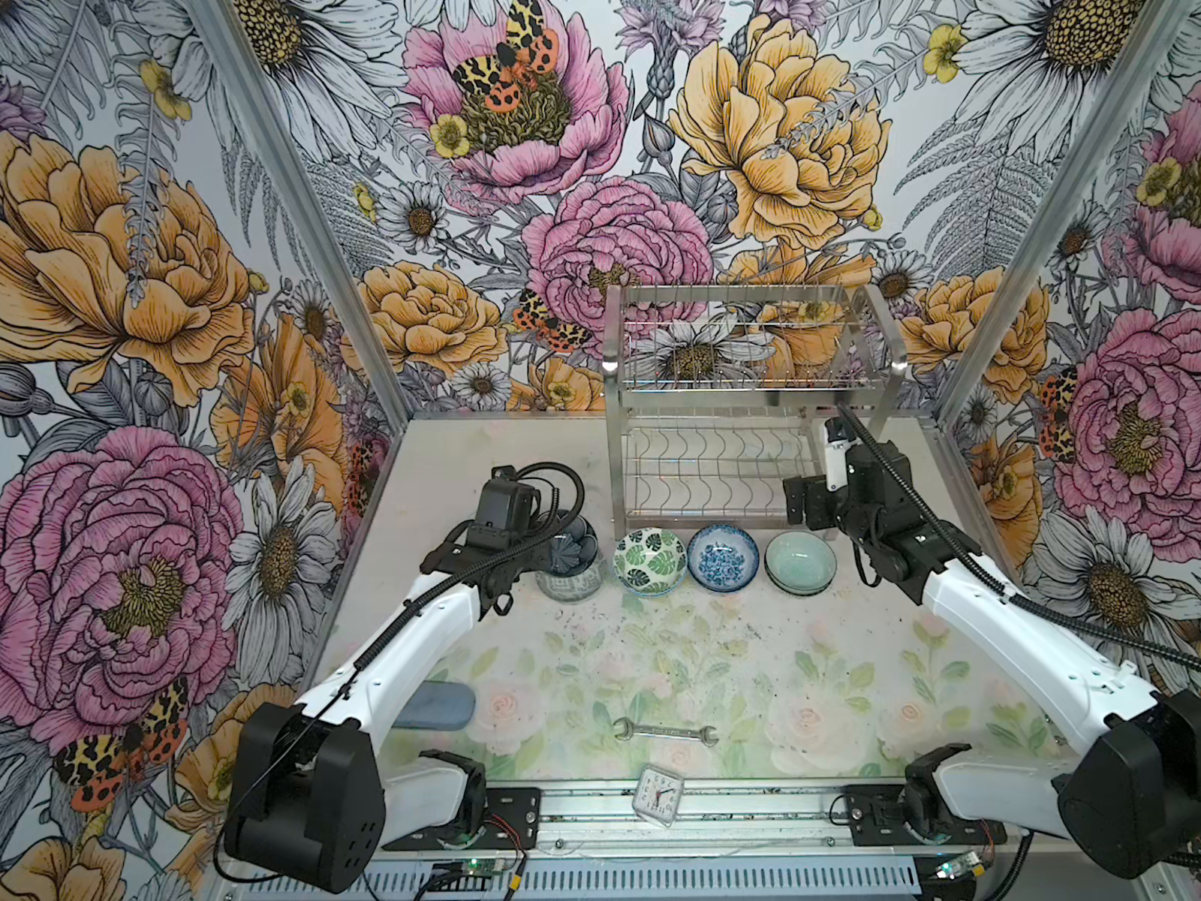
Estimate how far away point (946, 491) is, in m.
1.117
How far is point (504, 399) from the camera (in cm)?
123.5
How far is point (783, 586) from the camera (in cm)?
90.2
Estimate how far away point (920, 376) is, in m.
1.217
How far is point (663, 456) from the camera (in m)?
1.108
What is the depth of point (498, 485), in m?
0.658
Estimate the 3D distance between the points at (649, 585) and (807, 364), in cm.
57.6
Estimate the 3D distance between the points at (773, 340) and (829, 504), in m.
0.504
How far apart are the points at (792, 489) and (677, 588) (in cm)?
31.3
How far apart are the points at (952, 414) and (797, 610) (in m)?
0.629
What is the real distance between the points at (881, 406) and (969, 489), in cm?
53.6
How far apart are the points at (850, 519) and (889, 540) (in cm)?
8.4
